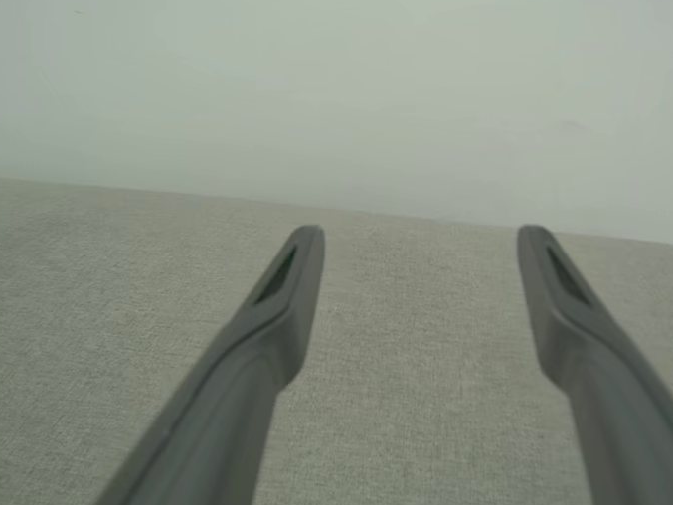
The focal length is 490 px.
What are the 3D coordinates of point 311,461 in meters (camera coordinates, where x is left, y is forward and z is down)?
(0.012, 0.266, 0.109)

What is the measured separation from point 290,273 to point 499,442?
0.225 meters

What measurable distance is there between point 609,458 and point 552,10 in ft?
1.917

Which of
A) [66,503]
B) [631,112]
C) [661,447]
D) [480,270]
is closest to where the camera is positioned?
[661,447]

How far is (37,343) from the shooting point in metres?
0.344

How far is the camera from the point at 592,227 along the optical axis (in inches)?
24.82

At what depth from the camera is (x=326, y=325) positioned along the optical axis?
1.146 ft

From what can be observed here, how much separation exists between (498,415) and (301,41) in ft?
1.639

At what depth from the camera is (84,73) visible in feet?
2.276

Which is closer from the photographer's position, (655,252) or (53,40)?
(655,252)

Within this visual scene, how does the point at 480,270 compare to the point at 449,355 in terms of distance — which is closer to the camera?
the point at 449,355

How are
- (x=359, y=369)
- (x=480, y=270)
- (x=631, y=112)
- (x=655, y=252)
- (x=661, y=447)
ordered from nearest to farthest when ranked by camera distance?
(x=661, y=447) < (x=359, y=369) < (x=480, y=270) < (x=655, y=252) < (x=631, y=112)

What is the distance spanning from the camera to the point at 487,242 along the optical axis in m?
0.455

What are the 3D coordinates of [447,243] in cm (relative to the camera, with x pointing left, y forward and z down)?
(-10.6, 45.1, -0.9)

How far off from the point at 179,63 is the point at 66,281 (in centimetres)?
37.1

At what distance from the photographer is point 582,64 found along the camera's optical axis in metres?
0.529

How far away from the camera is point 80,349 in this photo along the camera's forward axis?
1.112 feet

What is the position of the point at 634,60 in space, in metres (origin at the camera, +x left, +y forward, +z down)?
(-0.354, 0.512, -0.230)

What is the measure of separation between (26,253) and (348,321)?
0.914 feet

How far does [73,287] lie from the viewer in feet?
1.286

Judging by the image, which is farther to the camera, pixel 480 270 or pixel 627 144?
pixel 627 144

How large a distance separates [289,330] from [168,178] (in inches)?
28.14

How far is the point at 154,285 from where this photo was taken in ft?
1.291
